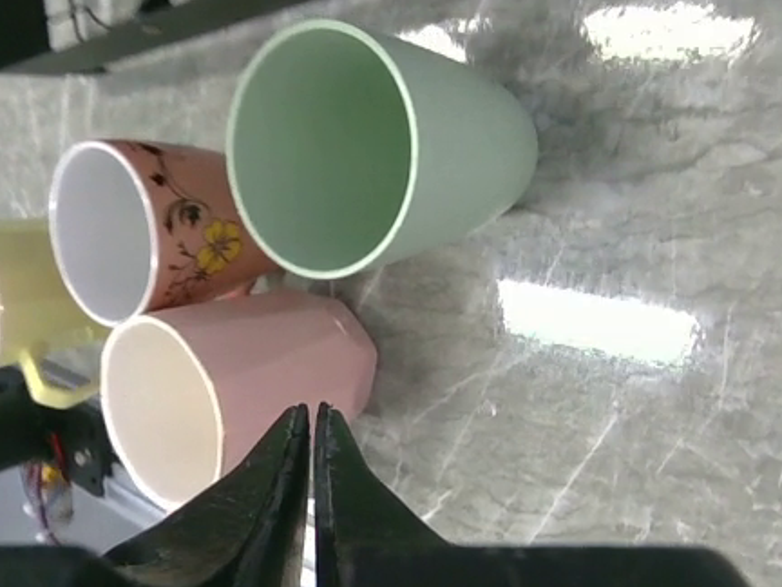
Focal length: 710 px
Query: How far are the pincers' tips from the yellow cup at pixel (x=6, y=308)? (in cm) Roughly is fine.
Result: Around 28 centimeters
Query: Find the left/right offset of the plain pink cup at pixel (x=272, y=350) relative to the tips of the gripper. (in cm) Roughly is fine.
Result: Left: 2 centimeters
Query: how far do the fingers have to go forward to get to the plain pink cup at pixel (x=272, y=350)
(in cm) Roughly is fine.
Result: Around 10 centimeters
